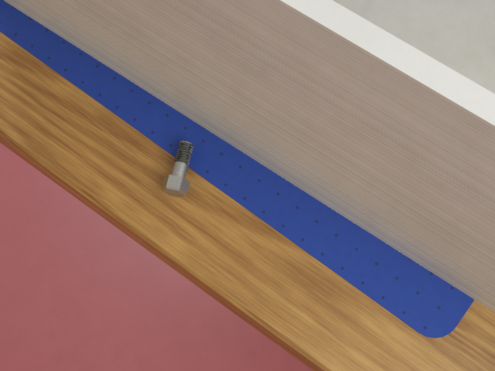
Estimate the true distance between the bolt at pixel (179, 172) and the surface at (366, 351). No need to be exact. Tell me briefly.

133 millimetres or so.

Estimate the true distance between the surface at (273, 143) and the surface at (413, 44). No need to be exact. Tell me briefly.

115 millimetres or so.

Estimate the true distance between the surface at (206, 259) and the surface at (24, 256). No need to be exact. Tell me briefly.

787 millimetres or so.

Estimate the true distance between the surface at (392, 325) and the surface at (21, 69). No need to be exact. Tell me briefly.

248 millimetres or so.

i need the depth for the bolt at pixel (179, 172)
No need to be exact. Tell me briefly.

Roughly 437 millimetres from the viewpoint.

